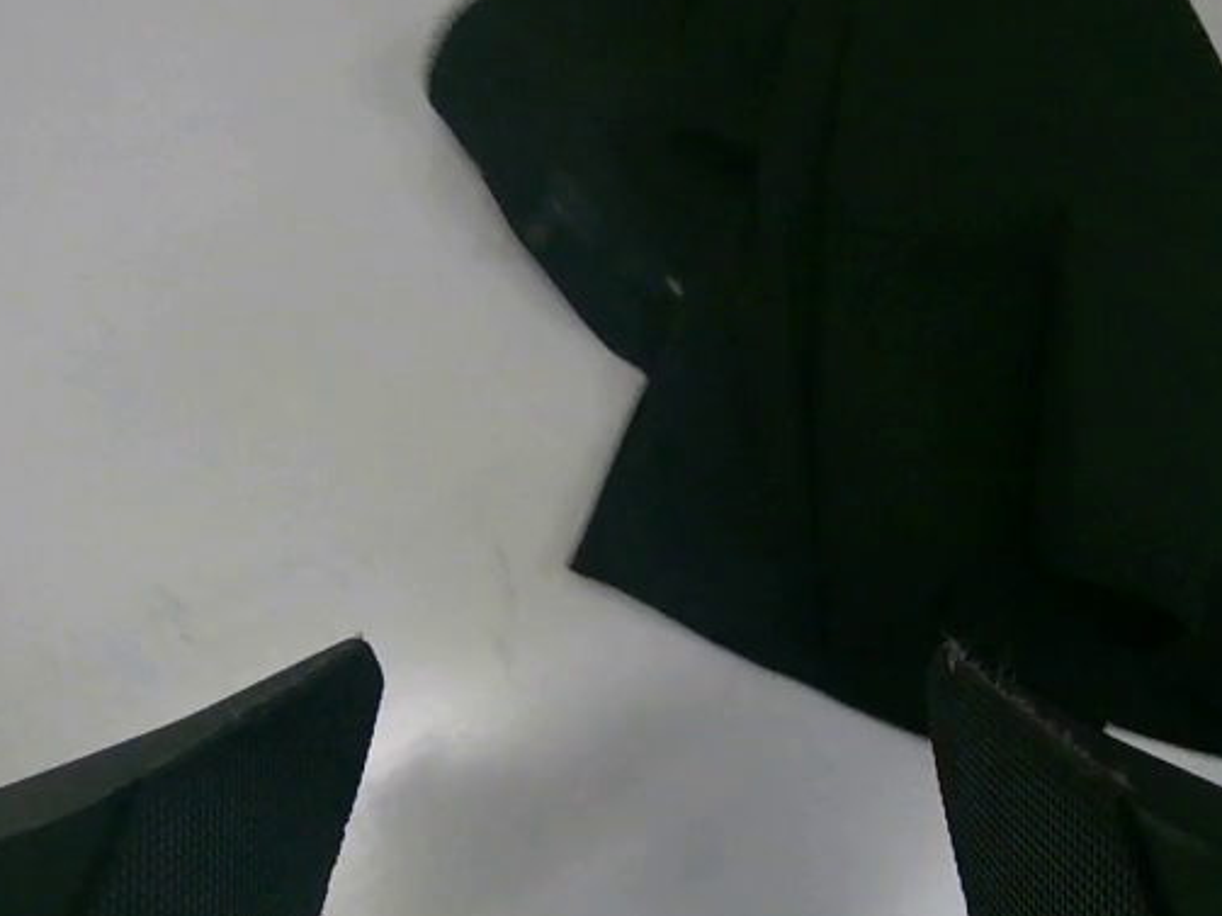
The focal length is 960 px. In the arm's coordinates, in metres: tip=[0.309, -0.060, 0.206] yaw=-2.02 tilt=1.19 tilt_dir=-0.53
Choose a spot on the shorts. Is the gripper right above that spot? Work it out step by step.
Shorts: pixel (977, 375)
Where the gripper would land: (563, 763)
Error right in the image ≈ 0.154 m
Error up in the image ≈ 0.151 m
Image right, in the arm's axes = (cos(yaw), sin(yaw)) = (cos(-2.02), sin(-2.02)) = (-0.434, -0.901)
Image up, in the arm's axes = (-sin(yaw), cos(yaw)) = (0.901, -0.434)
Move = error right × image right + error up × image up = 0.154 × (-0.434, -0.901) + 0.151 × (0.901, -0.434) = (0.069, -0.204) m
Target = tip + move = (0.309, -0.060) + (0.069, -0.204) = (0.378, -0.264) m
Length of the move = √(0.069² + (-0.204)²) = 0.215 m
Lined up (within 0.02 m)? 0.215 ≥ 0.02, so no
